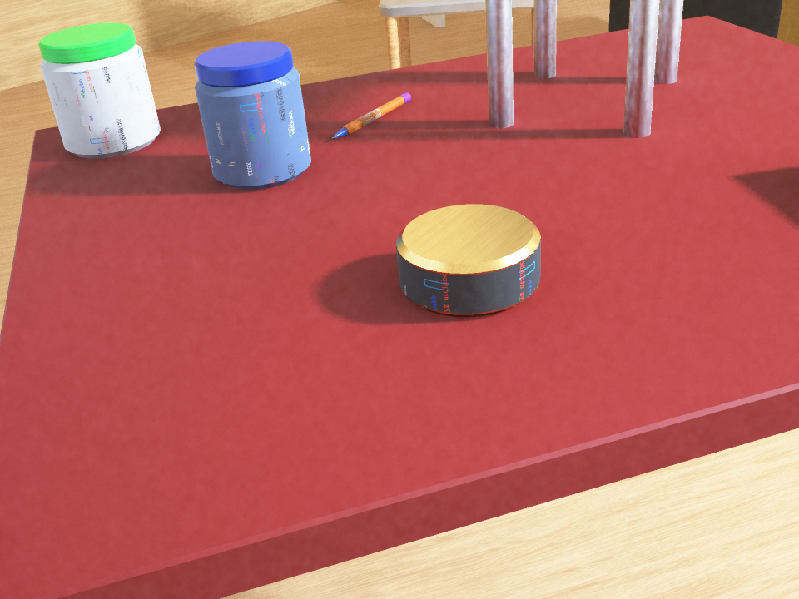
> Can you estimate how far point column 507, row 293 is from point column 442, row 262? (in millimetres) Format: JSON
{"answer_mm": 41}
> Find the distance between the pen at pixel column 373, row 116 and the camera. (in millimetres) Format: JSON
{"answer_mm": 790}
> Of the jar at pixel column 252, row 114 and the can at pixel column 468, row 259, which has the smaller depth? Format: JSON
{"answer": "can"}
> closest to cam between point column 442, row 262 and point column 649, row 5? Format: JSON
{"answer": "point column 442, row 262"}
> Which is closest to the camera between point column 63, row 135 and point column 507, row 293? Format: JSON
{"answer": "point column 507, row 293"}
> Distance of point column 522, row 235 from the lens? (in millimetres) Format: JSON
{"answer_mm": 503}
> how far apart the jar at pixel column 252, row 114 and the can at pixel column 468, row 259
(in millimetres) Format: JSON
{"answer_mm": 248}
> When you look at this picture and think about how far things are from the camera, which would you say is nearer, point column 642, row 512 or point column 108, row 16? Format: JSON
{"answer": "point column 642, row 512"}
